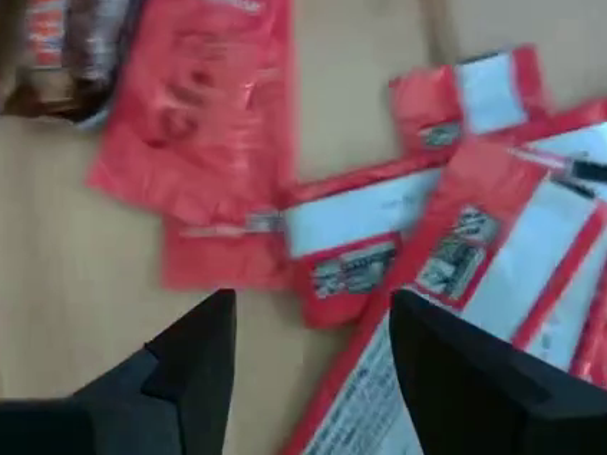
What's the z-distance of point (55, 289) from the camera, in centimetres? 16 cm
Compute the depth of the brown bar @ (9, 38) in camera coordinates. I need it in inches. 6 in
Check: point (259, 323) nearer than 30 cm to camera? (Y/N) Y
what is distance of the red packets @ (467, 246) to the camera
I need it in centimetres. 15 cm
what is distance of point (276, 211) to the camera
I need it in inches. 6 in
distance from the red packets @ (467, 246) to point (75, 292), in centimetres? 14 cm
